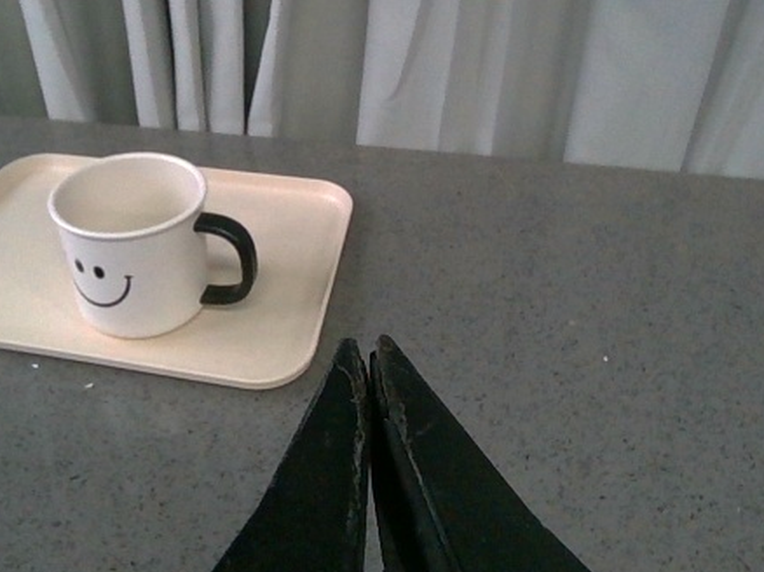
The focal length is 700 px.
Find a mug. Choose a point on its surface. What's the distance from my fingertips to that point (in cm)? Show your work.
Where the fingertips would meet: at (365, 358), depth ≈ 10.0 cm
Mug: at (157, 271), depth ≈ 41.3 cm
Ahead = object depth − fingertip depth = 41.3 − 10.0 = 31.3 cm
Right of the fingertips ≈ -9.9 cm
Down from the fingertips ≈ 1.9 cm
Total distance = √(ahead² + right² + down²) = √(31.3² + (-9.9)² + 1.9²) = 32.9 cm
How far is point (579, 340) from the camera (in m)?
0.446
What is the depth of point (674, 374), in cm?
42.1
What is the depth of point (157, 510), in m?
0.345
